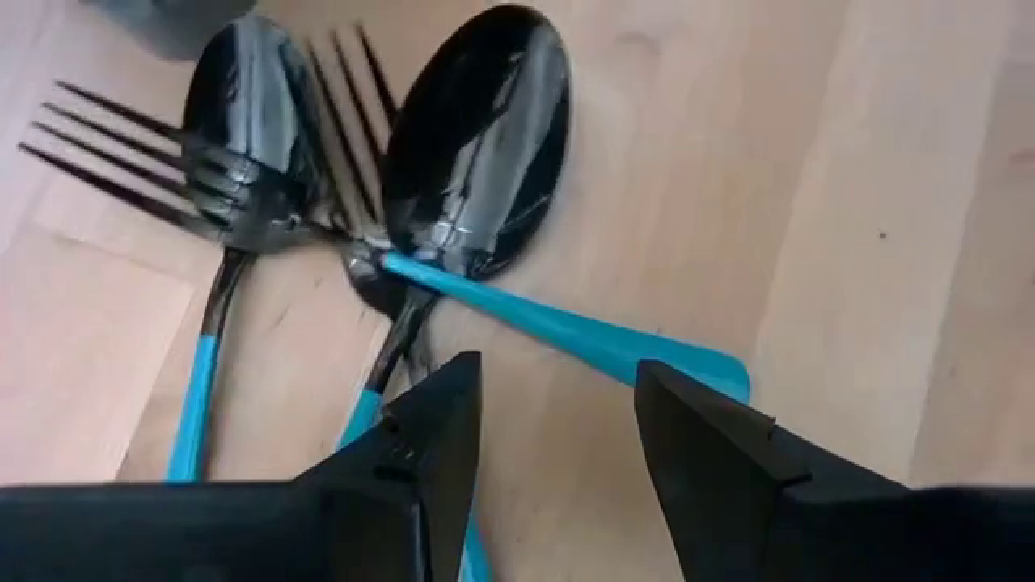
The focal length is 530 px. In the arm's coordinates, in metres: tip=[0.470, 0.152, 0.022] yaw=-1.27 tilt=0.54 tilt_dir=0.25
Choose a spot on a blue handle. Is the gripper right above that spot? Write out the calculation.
Blue handle: pixel (565, 330)
Going straight down, the gripper lands at: (561, 389)
Offset right in the image ≈ 0.001 m
Offset up in the image ≈ 0.014 m
Image right, in the arm's axes = (cos(yaw), sin(yaw)) = (cos(-1.27), sin(-1.27)) = (0.296, -0.955)
Image up, in the arm's axes = (-sin(yaw), cos(yaw)) = (0.955, 0.296)
Move = offset right × image right + offset up × image up = 0.001 × (0.296, -0.955) + 0.014 × (0.955, 0.296) = (0.014, 0.003) m
Goal = tip + move = (0.470, 0.152) + (0.014, 0.003) = (0.484, 0.155) m
Distance to move = √(0.014² + 0.003²) = 0.014 m
Lined up (within 0.02 m)? 0.014 < 0.02, so yes
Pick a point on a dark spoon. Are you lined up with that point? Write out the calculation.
Dark spoon: pixel (477, 146)
Going straight down, the gripper lands at: (561, 389)
Offset right in the image ≈ -0.019 m
Offset up in the image ≈ 0.051 m
Image right, in the arm's axes = (cos(yaw), sin(yaw)) = (cos(-1.27), sin(-1.27)) = (0.296, -0.955)
Image up, in the arm's axes = (-sin(yaw), cos(yaw)) = (0.955, 0.296)
Move = offset right × image right + offset up × image up = -0.019 × (0.296, -0.955) + 0.051 × (0.955, 0.296) = (0.043, 0.033) m
Goal = tip + move = (0.470, 0.152) + (0.043, 0.033) = (0.513, 0.185) m
Distance to move = √(0.043² + 0.033²) = 0.054 m
Lined up (within 0.02 m)? 0.054 ≥ 0.02, so no
